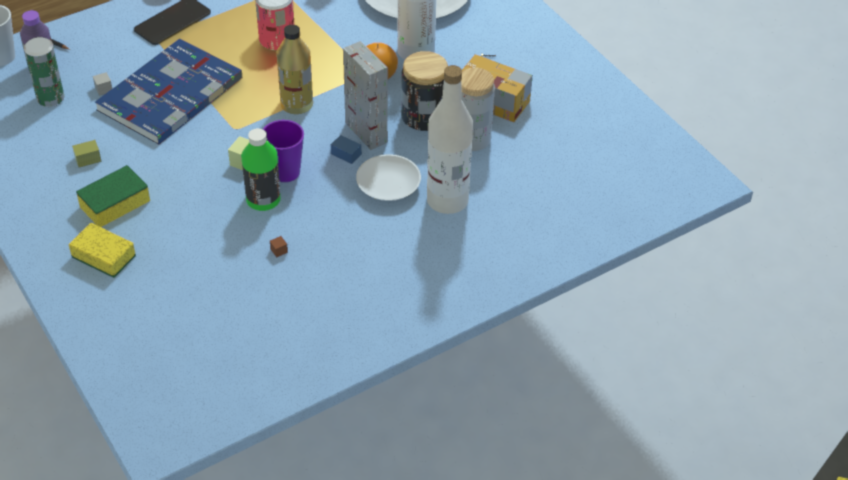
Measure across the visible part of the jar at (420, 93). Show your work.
Real size ≈ 14.9 cm
Endpoints: (415, 129), (427, 51)
Size in pixels = sqrt((427 - 415)^2 + (129 - 51)^2) = 79 px
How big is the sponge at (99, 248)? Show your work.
Real size ≈ 10.4 cm
Endpoints: (75, 237), (128, 262)
Size in pixels = sqrt((128 - 75)^2 + (262 - 237)^2) = 59 px
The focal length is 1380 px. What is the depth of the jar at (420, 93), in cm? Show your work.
Depth = focal length * real size / size in pixels = 1380 * 14.9 / 79 = 260.3 cm
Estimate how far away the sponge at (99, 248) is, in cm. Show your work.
Depth = focal length * real size / size in pixels = 1380 * 10.4 / 59 = 243.3 cm
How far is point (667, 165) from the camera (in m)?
2.572
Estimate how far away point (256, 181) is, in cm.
242.1
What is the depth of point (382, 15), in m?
2.862
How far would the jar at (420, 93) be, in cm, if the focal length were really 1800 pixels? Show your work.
Depth = focal length * real size / size in pixels = 1800 * 14.9 / 79 = 339.5 cm
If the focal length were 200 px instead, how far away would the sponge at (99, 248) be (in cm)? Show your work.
Depth = focal length * real size / size in pixels = 200 * 10.4 / 59 = 35.3 cm
